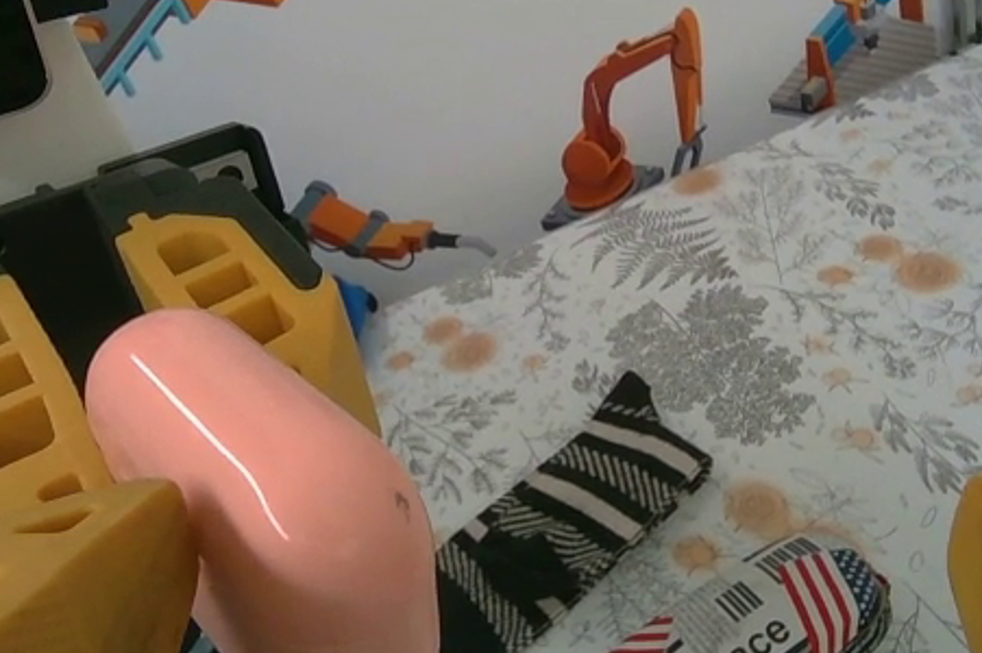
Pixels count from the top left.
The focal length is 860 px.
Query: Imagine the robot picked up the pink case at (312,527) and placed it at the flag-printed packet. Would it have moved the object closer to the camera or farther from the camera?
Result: farther
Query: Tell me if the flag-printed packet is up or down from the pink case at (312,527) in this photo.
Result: down
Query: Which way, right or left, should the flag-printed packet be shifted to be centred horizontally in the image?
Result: left
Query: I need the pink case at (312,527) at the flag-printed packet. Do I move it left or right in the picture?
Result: right
